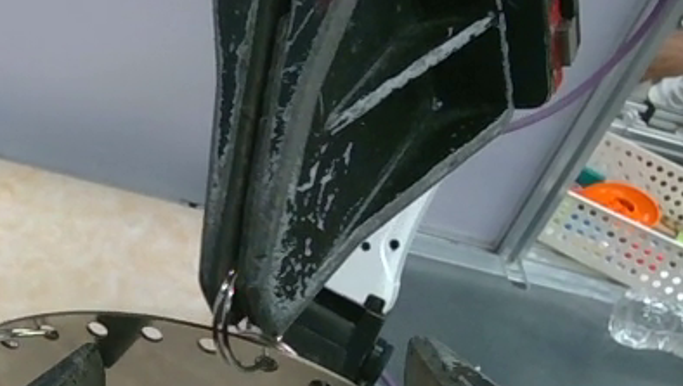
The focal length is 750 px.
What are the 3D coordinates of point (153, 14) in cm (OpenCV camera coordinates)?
(-18.7, -17.5, 73.9)

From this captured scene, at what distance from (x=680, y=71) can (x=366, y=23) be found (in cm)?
140.6

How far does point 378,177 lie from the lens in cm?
15.3

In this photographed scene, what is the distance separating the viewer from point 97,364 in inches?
5.47

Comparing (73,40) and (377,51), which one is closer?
(377,51)

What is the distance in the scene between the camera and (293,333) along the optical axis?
522 mm

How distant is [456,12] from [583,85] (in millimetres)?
652

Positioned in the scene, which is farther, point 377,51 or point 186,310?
point 186,310

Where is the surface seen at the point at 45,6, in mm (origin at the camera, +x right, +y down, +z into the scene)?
(-293, -185, 730)

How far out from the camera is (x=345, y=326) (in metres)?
0.512

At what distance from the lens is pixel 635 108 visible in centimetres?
138.3

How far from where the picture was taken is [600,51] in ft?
2.518

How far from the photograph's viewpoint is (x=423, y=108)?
6.58 inches

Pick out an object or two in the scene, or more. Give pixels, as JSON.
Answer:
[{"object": "small split ring", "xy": [240, 341]}]

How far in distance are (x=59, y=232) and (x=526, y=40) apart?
2.043 feet

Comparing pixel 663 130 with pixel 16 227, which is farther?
pixel 663 130

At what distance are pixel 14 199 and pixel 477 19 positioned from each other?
2.163ft

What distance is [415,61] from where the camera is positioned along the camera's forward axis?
14.8cm
